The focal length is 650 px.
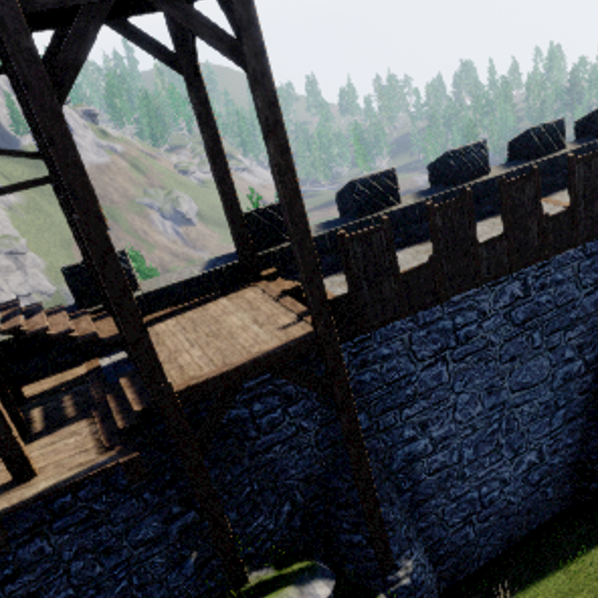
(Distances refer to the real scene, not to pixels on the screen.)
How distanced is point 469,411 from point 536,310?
2981mm

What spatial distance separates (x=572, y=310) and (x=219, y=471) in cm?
952

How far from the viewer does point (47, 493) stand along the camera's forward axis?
1036cm

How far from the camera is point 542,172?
18596 millimetres

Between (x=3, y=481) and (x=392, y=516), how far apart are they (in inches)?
300

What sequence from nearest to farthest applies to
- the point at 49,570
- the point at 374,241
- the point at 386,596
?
1. the point at 49,570
2. the point at 374,241
3. the point at 386,596

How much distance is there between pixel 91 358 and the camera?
15098mm

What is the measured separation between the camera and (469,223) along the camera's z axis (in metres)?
13.7

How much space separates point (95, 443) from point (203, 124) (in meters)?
6.62

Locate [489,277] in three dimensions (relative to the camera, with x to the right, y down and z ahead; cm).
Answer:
(439, -47, 1430)

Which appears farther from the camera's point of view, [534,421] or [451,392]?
[534,421]

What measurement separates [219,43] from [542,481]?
13598 mm

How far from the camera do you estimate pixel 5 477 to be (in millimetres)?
11227

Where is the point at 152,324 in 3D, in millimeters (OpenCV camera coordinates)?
(-2932, 611, 14385)

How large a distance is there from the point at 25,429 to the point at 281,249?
6.83 m

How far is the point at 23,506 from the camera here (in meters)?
10.3

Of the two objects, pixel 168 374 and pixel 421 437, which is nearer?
pixel 168 374

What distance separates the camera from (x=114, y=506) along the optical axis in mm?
11393

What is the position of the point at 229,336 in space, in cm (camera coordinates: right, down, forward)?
(-122, 77, 1275)

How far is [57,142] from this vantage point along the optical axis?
376 inches

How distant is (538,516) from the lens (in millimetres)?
17194

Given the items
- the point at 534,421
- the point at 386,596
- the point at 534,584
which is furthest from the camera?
the point at 534,421

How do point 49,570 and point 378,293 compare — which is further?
point 378,293
